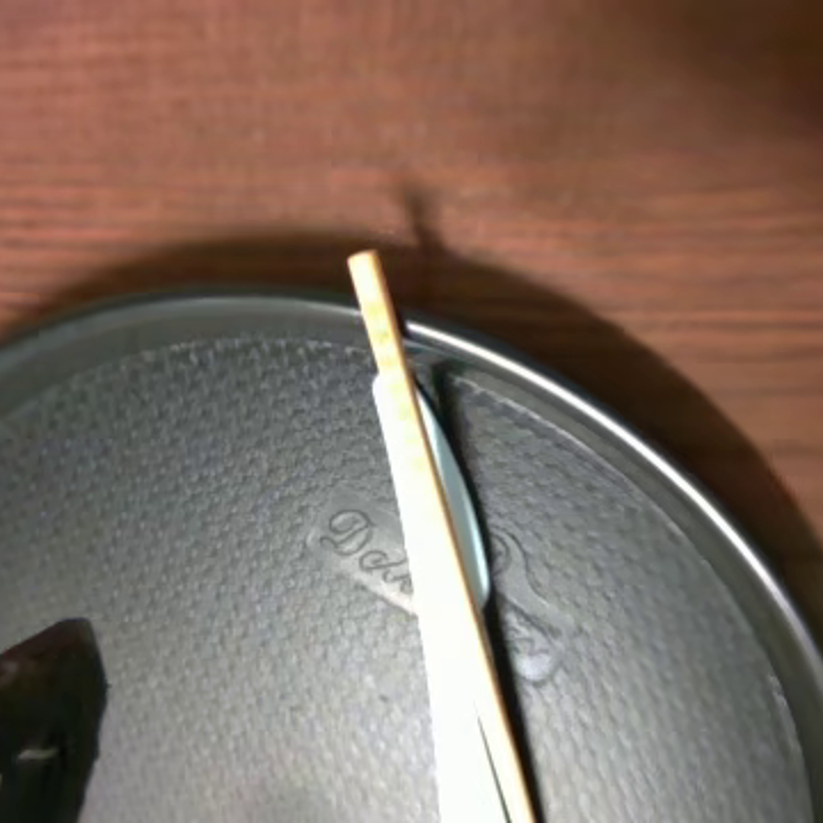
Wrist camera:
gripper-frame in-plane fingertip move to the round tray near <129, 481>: 11cm to the left; 5cm down
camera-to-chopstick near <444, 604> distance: 21cm
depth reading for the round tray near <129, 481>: 24cm
